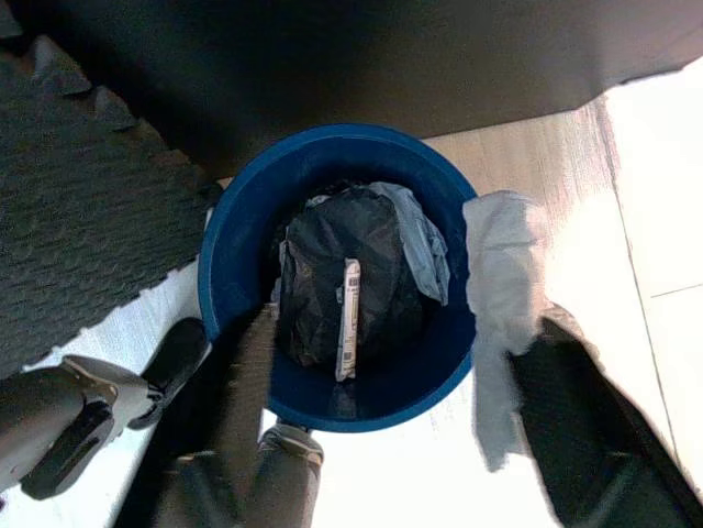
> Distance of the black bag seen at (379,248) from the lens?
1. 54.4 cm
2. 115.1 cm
1
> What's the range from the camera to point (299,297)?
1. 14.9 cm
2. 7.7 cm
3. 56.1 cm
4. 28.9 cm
3
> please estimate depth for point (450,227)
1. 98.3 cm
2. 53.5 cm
2
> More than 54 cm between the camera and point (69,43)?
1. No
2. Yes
1
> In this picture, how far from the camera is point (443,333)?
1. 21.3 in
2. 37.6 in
1
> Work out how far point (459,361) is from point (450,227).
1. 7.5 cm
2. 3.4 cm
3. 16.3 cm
3
